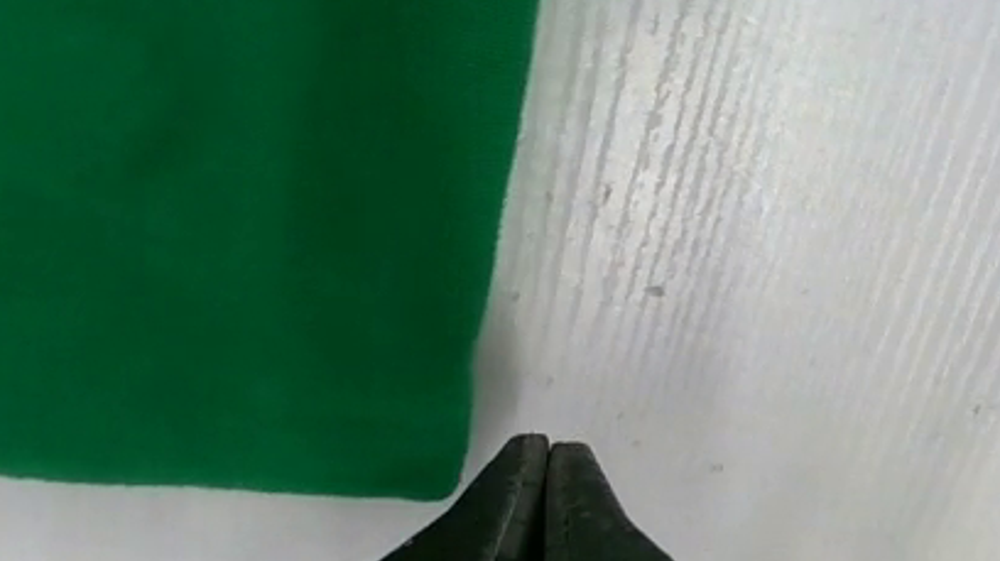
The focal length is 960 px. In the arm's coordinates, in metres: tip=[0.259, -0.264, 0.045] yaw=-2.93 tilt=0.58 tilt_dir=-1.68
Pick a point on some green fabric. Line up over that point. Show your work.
Green fabric: at (172, 18)
Spot straight below the gripper: (527, 400)
Gap right in the picture ≈ -0.048 m
Gap up in the picture ≈ 0.064 m
Picture right, in the arm's axes = (cos(yaw), sin(yaw)) = (cos(-2.93), sin(-2.93)) = (-0.978, -0.210)
Picture up, in the arm's axes = (-sin(yaw), cos(yaw)) = (0.210, -0.978)
Move = gap right × picture right + gap up × picture up = -0.048 × (-0.978, -0.210) + 0.064 × (0.210, -0.978) = (0.060, -0.053) m
Goal = tip + move = (0.259, -0.264) + (0.060, -0.053) = (0.319, -0.317) m
Distance to move = √(0.060² + (-0.053)²) = 0.080 m
Lined up before moving (within 0.02 m)? 0.080 ≥ 0.02, so no
